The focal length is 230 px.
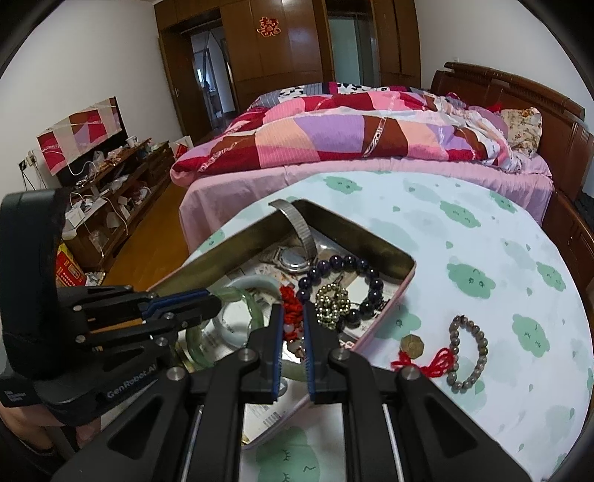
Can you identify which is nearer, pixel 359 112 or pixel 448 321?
pixel 448 321

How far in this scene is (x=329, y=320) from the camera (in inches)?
6.88

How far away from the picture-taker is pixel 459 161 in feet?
2.29

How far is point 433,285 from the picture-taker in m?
0.20

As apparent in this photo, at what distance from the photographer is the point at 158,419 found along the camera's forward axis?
4.4cm

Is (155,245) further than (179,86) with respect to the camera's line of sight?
No

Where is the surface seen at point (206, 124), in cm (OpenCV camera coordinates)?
(-144.9, -225.0, 334.1)

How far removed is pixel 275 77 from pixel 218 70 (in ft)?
6.24

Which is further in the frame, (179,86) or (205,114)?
(205,114)

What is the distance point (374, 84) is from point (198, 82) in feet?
9.29

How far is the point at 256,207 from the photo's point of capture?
1.055 ft

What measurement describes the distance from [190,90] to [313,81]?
1.92 metres

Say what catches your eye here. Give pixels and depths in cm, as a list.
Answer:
- tin (371, 256): 21.7 cm
- red-knotted charm (289, 302): 12.3 cm

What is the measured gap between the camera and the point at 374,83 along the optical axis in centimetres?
235.7

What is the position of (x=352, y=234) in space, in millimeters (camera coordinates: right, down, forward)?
(64, -19, 224)

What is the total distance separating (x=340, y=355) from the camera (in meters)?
0.08

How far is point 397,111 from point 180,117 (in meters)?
3.00

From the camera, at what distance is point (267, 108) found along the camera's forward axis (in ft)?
4.25
